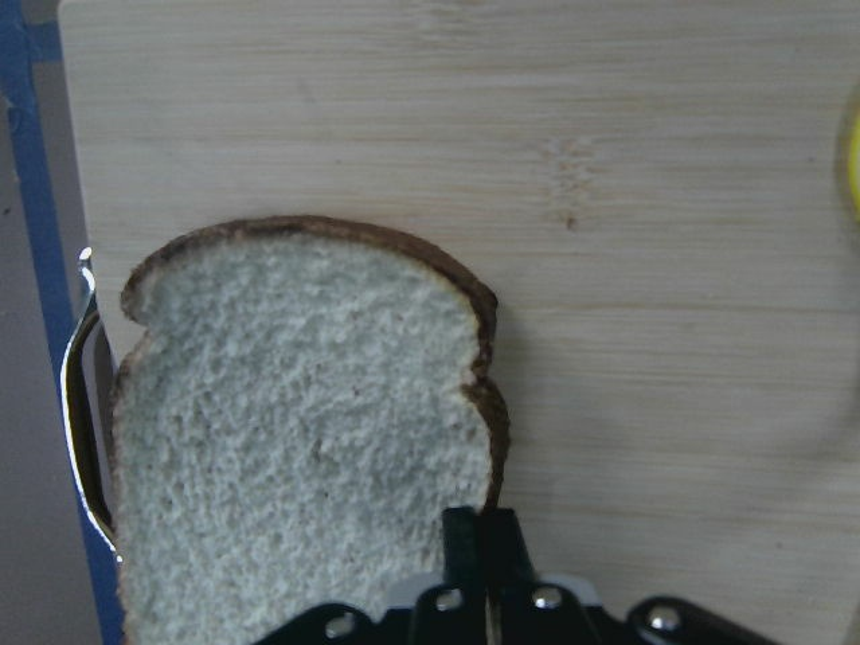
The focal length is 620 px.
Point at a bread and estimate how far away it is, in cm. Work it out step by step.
Pixel: (309, 406)
Edges: (114, 438), (506, 417)
Span in pixels = sqrt((506 - 114)**2 + (438 - 417)**2) = 393 px
Physical span ~ 9.8 cm
Depth = focal length * physical span / span in pixels = 620 * 9.8 / 393 = 15.5 cm
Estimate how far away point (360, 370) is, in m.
0.145
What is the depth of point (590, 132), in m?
0.141
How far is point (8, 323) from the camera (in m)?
0.186
